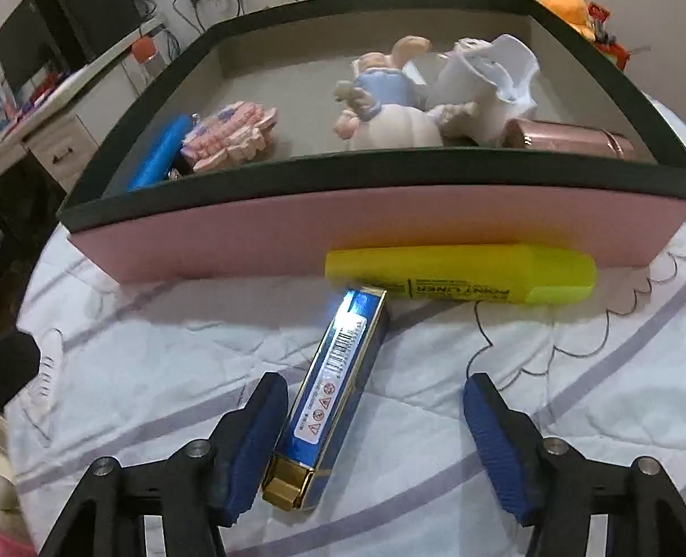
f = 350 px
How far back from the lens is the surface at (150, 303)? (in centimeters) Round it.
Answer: 16 cm
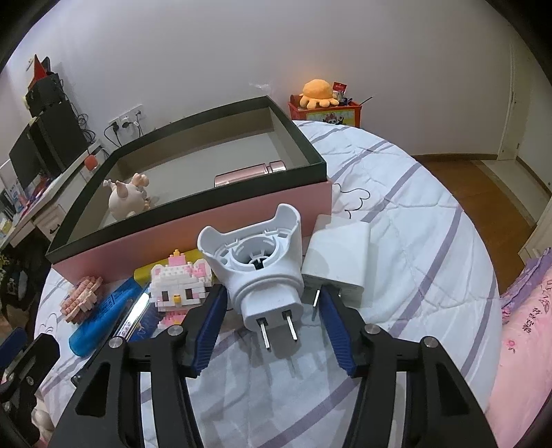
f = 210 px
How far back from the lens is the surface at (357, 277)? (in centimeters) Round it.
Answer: 11 cm
